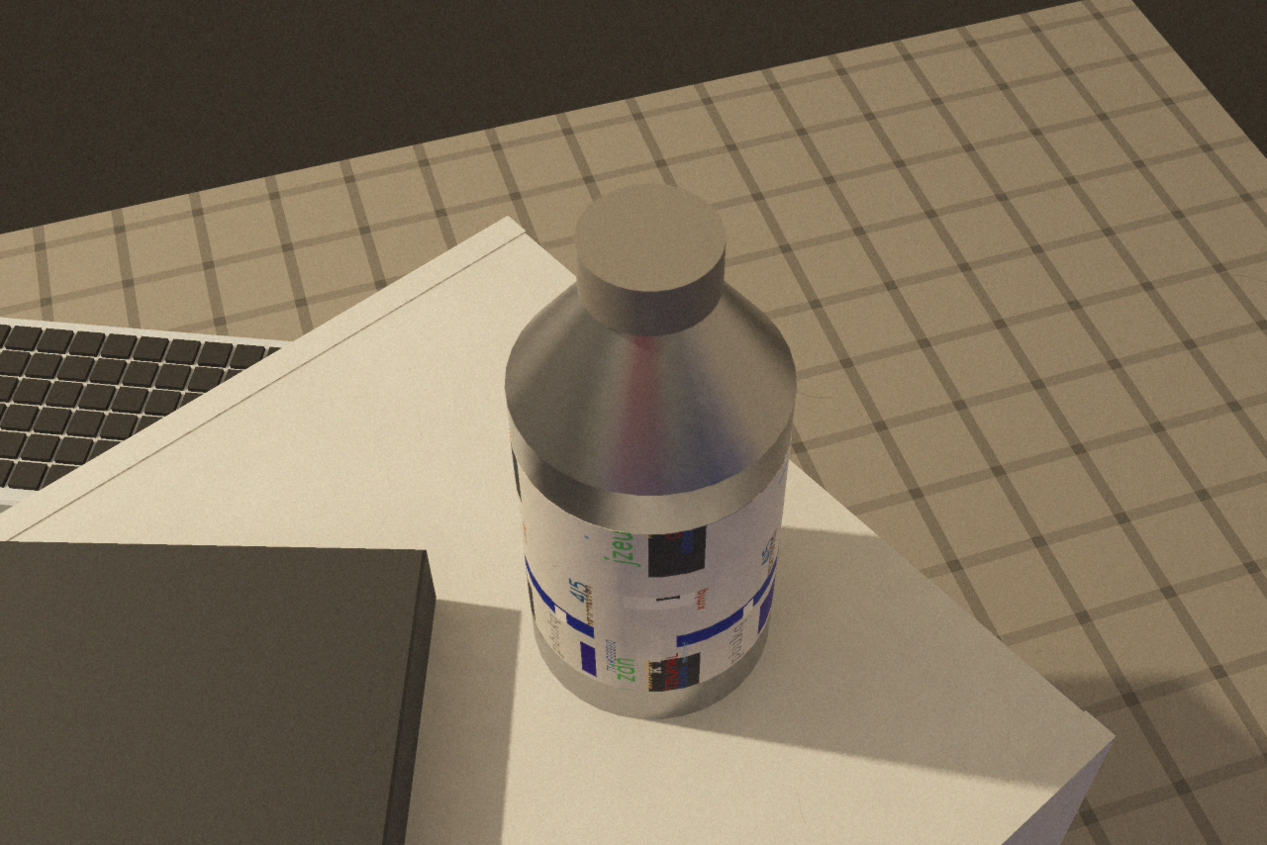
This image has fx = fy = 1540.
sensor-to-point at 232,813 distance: 354mm.
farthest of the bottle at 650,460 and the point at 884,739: The point at 884,739.
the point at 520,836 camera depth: 376mm.
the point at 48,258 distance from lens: 950mm.
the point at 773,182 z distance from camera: 986mm.
